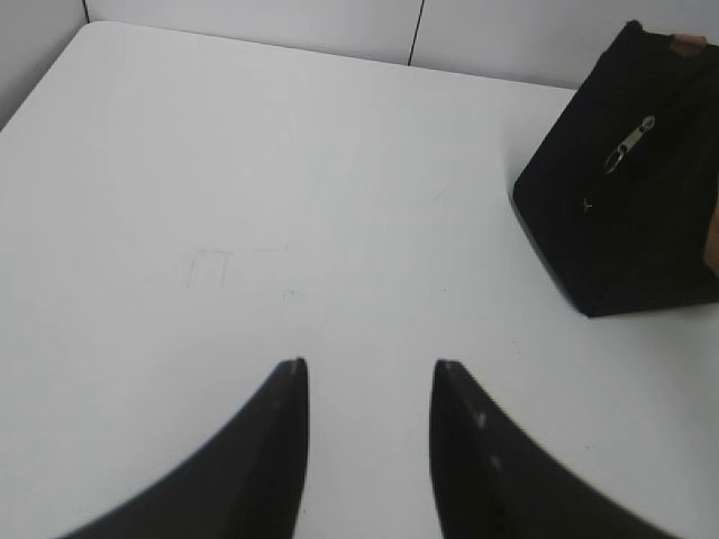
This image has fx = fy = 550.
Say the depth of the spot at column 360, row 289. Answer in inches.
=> About 17.9in.
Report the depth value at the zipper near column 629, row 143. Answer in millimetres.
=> About 399mm.
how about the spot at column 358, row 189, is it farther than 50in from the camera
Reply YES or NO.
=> NO.
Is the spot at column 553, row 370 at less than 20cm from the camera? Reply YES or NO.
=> NO.
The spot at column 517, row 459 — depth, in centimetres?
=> About 8.0cm.
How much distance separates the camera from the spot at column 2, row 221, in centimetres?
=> About 46.1cm.
